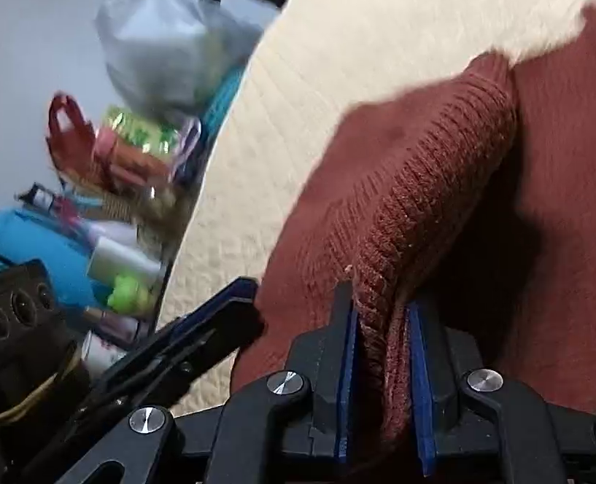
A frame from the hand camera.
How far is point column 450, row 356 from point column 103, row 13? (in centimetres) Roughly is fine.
Just about 100 cm.

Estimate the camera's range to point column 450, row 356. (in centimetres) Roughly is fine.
Roughly 8 cm.

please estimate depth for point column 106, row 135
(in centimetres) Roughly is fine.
Close to 85 cm.

